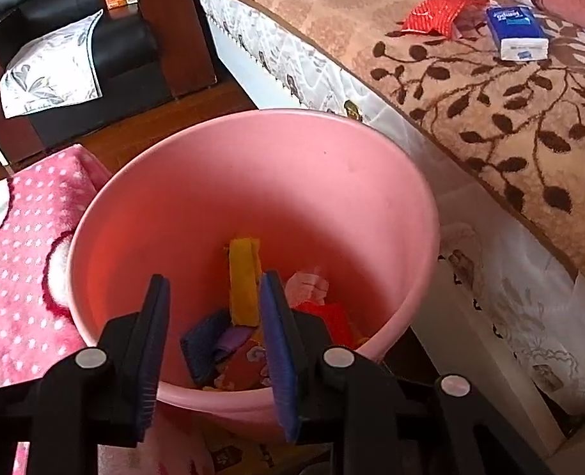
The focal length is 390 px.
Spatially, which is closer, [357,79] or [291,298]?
[291,298]

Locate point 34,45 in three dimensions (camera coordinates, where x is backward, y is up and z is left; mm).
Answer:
(-1134, 726, 970)

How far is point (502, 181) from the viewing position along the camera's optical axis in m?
0.277

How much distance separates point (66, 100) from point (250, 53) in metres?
0.711

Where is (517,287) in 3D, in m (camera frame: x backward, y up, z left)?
(-0.316, -0.051, -0.207)

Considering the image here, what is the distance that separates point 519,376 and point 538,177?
0.219 m

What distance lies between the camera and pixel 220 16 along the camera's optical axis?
0.992 meters

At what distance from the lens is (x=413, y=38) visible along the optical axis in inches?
15.07

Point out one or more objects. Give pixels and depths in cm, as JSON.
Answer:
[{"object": "red wrapper", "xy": [436, 11], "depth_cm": 35.5}, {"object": "blue tissue pack", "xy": [516, 33], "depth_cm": 30.0}, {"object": "black armchair", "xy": [75, 11], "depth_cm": 125.4}, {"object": "pink bucket", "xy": [263, 171], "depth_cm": 32.1}]

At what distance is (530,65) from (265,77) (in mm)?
659

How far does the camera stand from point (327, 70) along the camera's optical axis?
542mm

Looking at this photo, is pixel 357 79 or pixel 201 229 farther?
pixel 357 79

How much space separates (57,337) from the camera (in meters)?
0.210

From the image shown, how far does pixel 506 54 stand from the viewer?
1.031 ft

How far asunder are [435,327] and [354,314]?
19.2 cm

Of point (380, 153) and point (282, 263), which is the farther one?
point (282, 263)

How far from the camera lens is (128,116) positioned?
131.0 centimetres

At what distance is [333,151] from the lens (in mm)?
293
